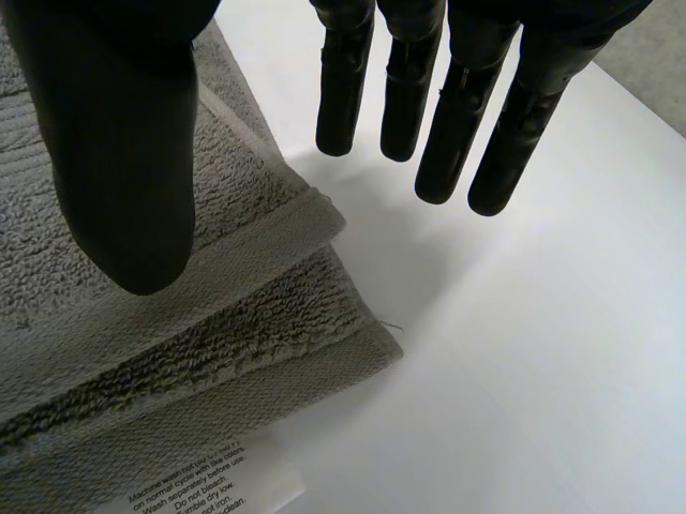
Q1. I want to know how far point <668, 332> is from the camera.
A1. 23.9 cm

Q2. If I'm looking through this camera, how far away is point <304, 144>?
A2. 21.3 cm

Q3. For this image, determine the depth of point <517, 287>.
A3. 20.9 cm

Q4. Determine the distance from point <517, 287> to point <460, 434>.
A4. 8.6 cm

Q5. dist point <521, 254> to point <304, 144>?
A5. 12.8 cm

